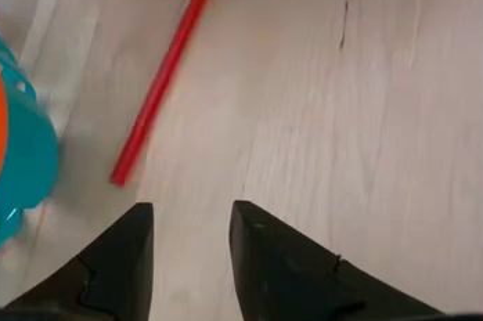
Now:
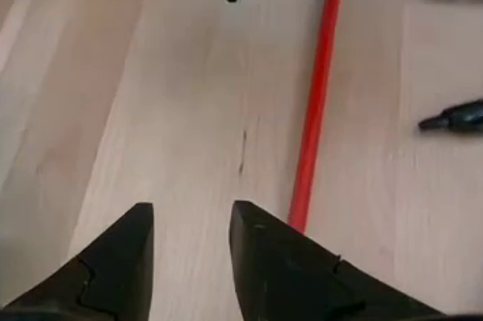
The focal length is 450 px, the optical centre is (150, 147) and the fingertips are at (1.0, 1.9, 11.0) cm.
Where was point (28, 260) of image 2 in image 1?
[103, 160]
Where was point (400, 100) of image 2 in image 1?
out of view
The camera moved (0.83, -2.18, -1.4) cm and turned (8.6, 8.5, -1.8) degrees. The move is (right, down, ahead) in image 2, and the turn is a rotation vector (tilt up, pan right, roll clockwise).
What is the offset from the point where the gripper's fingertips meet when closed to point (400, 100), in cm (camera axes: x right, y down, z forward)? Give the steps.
In image 1: out of view, so can't triangulate
Depth ≈ 20.3 cm
Right of the camera = (x - centre x) * depth / focal length = (400 - 150) * 20.3 / 450 = 11.3 cm
Down from the camera = (y - centre y) * depth / focal length = (100 - 147) * 20.3 / 450 = -2.1 cm
From the fingertips = (right, down, depth) - fingertips = (11.3, -2.1, 20.3) - (1.0, 1.9, 11.0) = (10.3, -4.0, 9.3) cm
Between the fingers? no
